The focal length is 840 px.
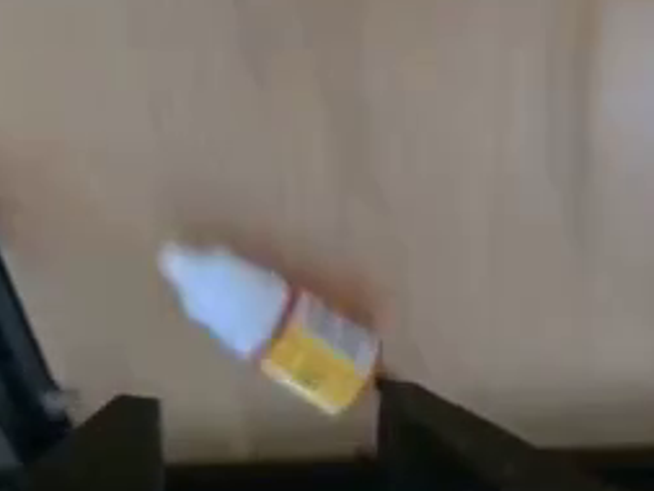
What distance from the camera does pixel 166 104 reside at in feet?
0.54

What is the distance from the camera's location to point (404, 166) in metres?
0.17

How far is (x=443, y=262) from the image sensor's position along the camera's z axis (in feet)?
0.58

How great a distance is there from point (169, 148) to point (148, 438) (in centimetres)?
9.4

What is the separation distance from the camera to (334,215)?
17.5cm

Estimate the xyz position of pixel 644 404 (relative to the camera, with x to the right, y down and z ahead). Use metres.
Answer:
(0.067, 0.035, 0.193)

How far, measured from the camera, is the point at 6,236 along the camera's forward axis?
0.605ft

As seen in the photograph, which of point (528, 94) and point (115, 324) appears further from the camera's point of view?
point (115, 324)

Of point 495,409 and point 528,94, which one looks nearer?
point 528,94

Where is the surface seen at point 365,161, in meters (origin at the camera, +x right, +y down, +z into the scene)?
(0.007, -0.016, 0.167)

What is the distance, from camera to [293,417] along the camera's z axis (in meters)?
0.21

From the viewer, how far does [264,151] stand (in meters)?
0.17

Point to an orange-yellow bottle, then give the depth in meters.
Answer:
(272, 339), 0.190 meters

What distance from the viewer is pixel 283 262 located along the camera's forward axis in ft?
0.60

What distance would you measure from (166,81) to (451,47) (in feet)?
0.17

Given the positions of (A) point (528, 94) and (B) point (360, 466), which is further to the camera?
(B) point (360, 466)

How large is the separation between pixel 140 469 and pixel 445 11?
10.2 cm
